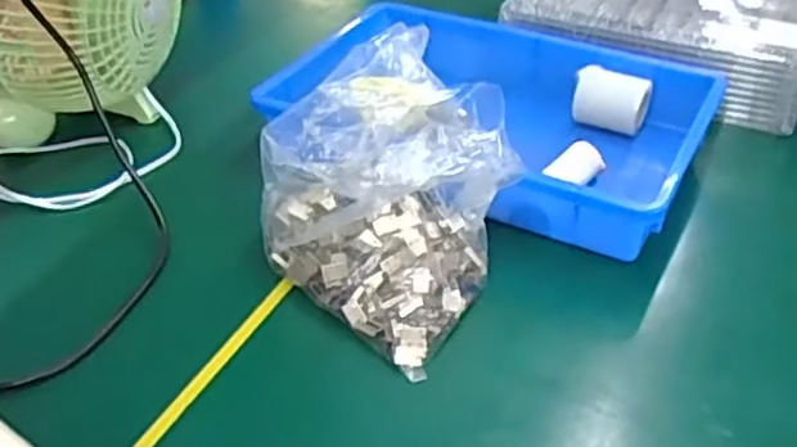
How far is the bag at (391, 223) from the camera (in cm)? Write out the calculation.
Edges: (496, 85), (316, 303)
True size: about 20.8 cm
Size in pixels = sqrt((496 - 316)^2 + (303 - 85)^2) = 283 px
Focal length: about 840 px
Depth = focal length * true size / size in pixels = 840 * 20.8 / 283 = 61.7 cm
